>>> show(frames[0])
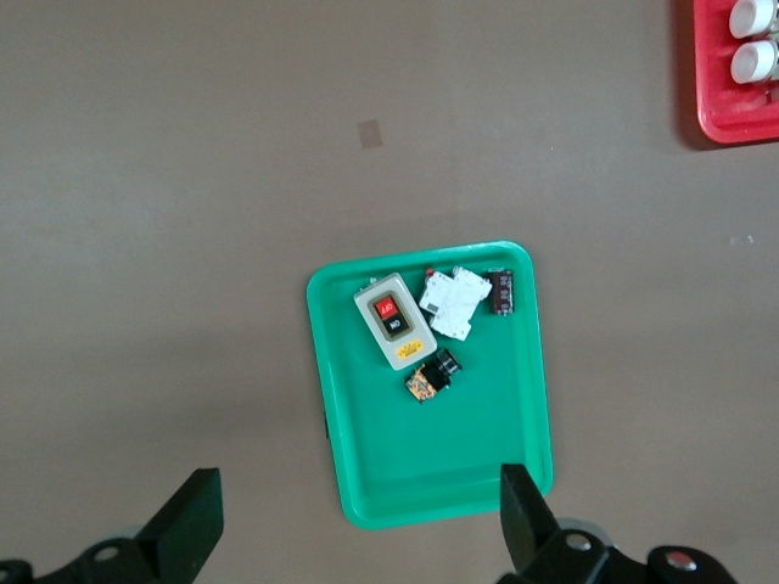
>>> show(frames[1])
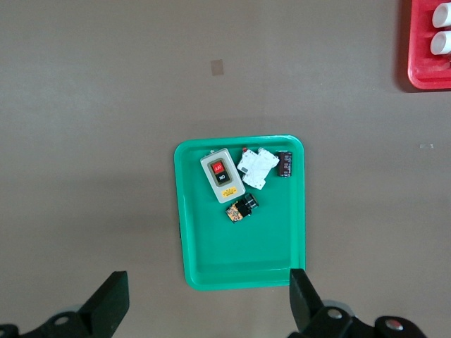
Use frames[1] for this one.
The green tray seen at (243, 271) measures 26.8 cm across.
